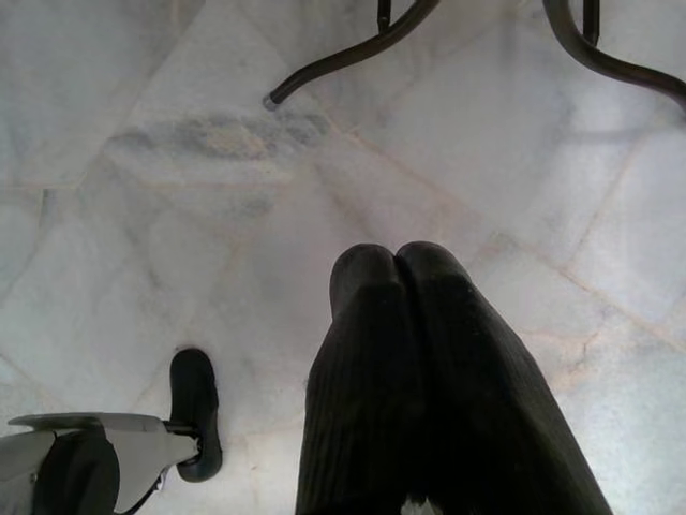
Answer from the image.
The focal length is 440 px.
Q1. depth from camera for the spot at pixel [14, 153]
A1. 30.5in

Q2. depth check: the spot at pixel [116, 106] beyond the spot at pixel [478, 219]?
A2. yes

Q3. what depth is the spot at pixel [543, 113] at
A3. 25.2in

Q4. Not the pixel distance, the real one: how far is the spot at pixel [478, 219] from the spot at pixel [121, 204]?
A4. 22.7in

Q5. Which of the spot at pixel [636, 471] and the spot at pixel [121, 204] is at the front, depth-wise?
A5. the spot at pixel [636, 471]

Q6. Checking: how far is the spot at pixel [14, 153] from the spot at pixel [543, 113]?
A6. 35.3in

Q7. Please tell me the depth of the spot at pixel [461, 99] as seen from the camera.
A7. 25.9in

